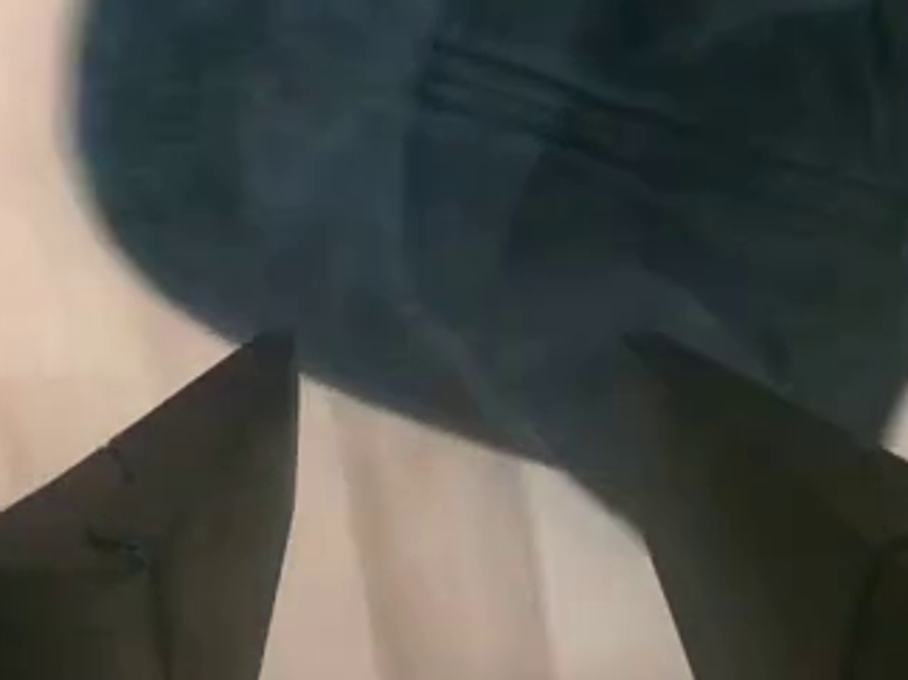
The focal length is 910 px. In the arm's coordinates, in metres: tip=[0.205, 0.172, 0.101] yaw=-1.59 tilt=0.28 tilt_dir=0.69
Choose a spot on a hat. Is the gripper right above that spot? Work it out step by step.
Hat: pixel (577, 1)
Where the gripper would land: (507, 240)
Gap right in the picture: about 0.013 m
Gap up in the picture: about 0.050 m
Picture right, in the arm's axes = (cos(yaw), sin(yaw)) = (cos(-1.59), sin(-1.59)) = (-0.019, -1.000)
Picture up, in the arm's axes = (-sin(yaw), cos(yaw)) = (1.000, -0.019)
Move = gap right * picture right + gap up * picture up = 0.013 * (-0.019, -1.000) + 0.050 * (1.000, -0.019) = (0.050, -0.014) m
Goal = tip + move = (0.205, 0.172) + (0.050, -0.014) = (0.255, 0.158) m
Length of the move = sqrt(0.050^2 + (-0.014)^2) = 0.052 m
Lined up (within 0.02 m)? 0.052 >= 0.02, so no
